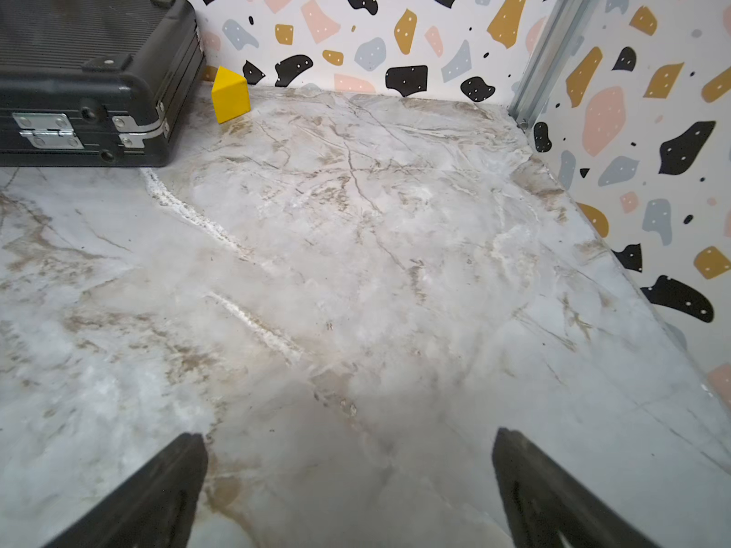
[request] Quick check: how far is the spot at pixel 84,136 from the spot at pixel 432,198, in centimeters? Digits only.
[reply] 26.8
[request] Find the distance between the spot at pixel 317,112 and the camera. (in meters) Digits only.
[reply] 0.332
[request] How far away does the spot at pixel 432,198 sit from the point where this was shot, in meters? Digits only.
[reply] 0.268
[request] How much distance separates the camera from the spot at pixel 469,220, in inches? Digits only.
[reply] 10.1
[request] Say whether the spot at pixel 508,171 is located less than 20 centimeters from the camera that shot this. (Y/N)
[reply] N
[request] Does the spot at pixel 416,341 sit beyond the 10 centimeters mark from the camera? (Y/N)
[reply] Y
